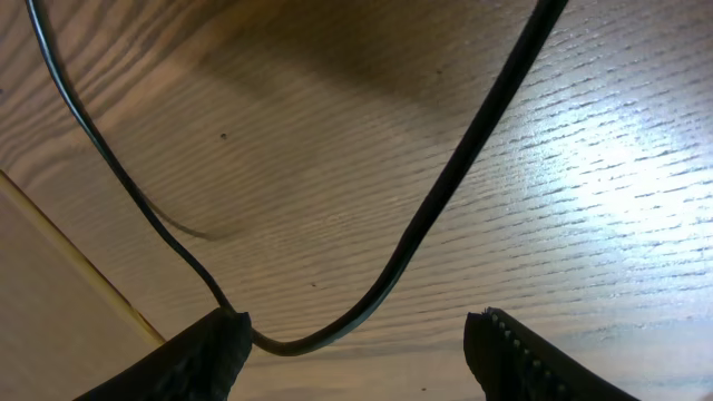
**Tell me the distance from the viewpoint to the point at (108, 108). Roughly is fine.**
approx. 0.19 m

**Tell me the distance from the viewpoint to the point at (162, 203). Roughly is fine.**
approx. 0.22 m

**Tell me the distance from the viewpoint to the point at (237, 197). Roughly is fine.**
approx. 0.20 m

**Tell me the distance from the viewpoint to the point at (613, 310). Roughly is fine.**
approx. 0.17 m

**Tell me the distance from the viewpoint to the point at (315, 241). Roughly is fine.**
approx. 0.20 m

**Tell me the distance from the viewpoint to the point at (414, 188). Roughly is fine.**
approx. 0.16 m

